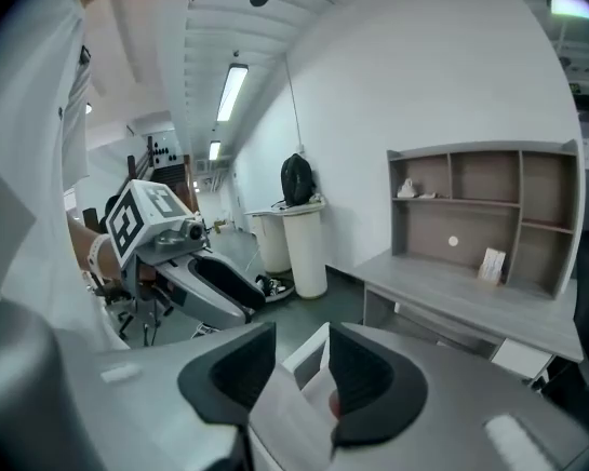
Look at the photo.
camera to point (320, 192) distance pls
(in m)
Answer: 1.52 metres
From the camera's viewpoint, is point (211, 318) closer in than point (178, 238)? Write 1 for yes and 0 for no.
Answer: 1
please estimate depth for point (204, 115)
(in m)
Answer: 2.35 metres
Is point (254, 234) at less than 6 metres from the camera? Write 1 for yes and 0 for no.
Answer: 1
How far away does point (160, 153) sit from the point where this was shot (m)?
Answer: 4.58 metres
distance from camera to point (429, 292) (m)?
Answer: 0.50 metres
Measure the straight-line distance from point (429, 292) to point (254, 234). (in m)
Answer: 4.10 metres
